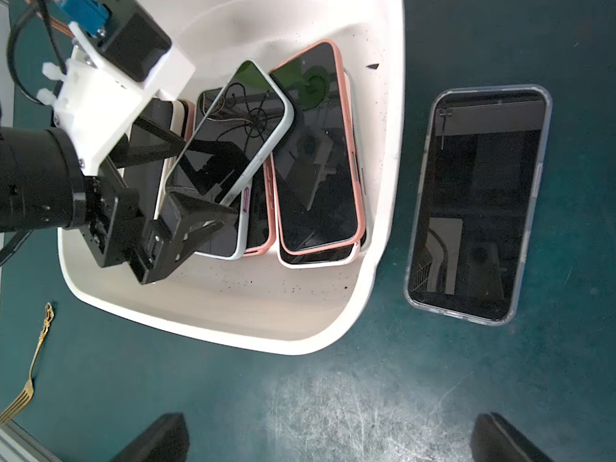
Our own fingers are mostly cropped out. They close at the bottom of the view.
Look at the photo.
Work out how the tool tip must move in its own frame to touch the pink phone @ <318, 190>.
left by 0.4 cm, up by 2.4 cm, forward by 18.2 cm

